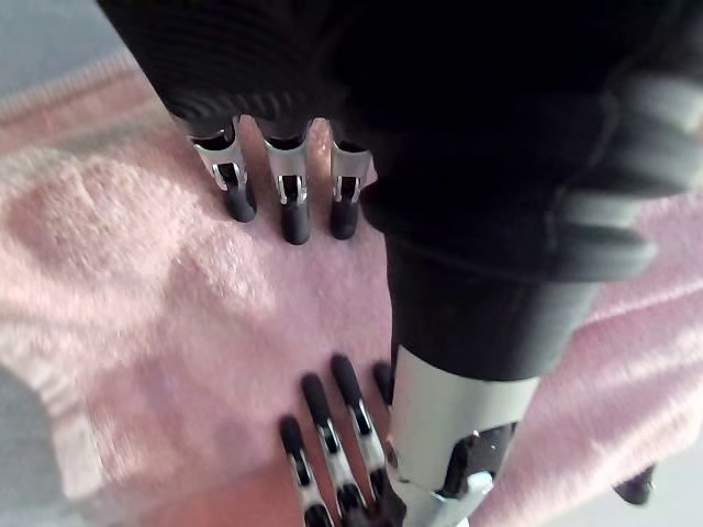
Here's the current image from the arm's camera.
How far does the spot at pixel (280, 100) sit from the spot at pixel (245, 193)? [millimetres]
78 millimeters
How far does the spot at pixel (428, 508) sit from the spot at pixel (392, 485)? [millimetres]
13 millimeters
How far does the spot at pixel (126, 459) sit from the spot at pixel (112, 322)? [millimetres]
71 millimeters
Distance of the spot at pixel (428, 508) from the lens? [millimetres]
99 millimeters
distance camera the spot at pixel (112, 322)
[millimetres]
164 millimeters
Verify: the spot at pixel (245, 193) has smaller depth from the camera than the spot at pixel (538, 343). Reply YES or NO.
NO
Please tell me the depth of the spot at pixel (126, 459) as seen from the camera. [millimetres]
168 millimeters
